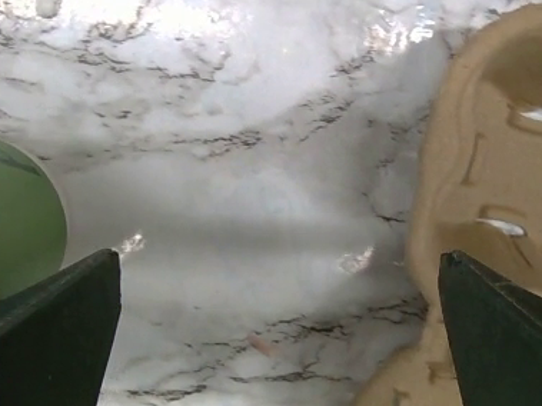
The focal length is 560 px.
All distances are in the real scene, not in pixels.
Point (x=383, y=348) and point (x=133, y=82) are 14.0 cm apart.
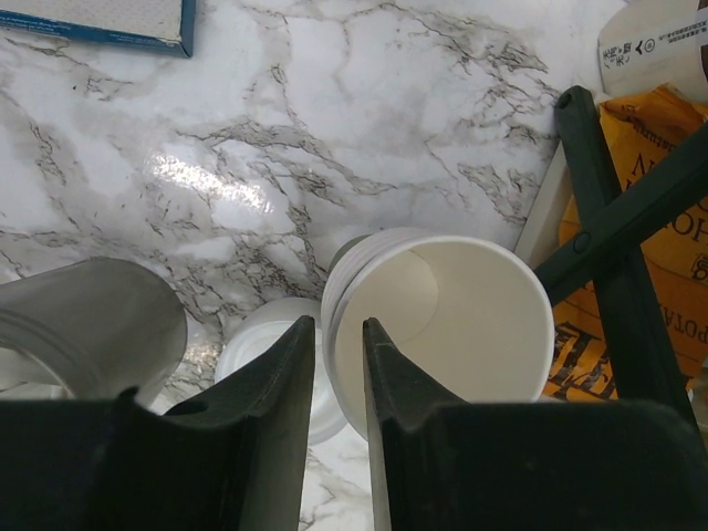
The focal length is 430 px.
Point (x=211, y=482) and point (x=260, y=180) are 27.8 cm apart.
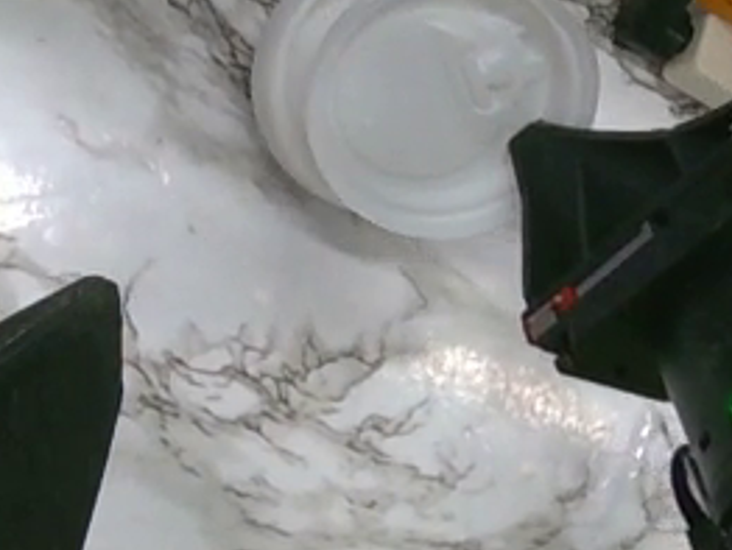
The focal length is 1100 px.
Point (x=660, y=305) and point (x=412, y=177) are 11.4 cm apart.
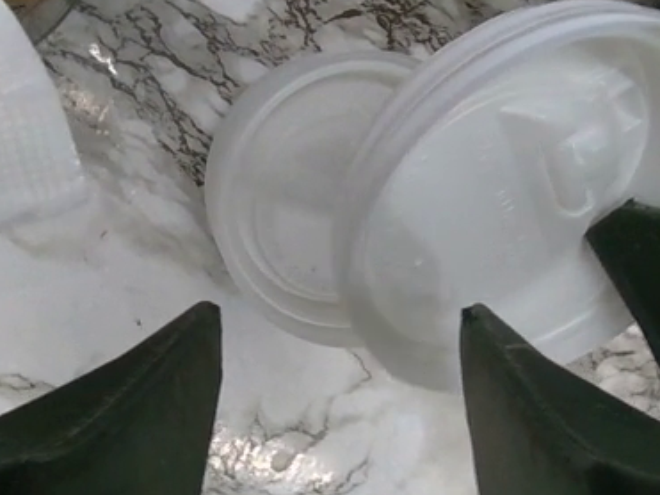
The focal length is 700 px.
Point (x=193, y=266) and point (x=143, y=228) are 2.1 cm apart.
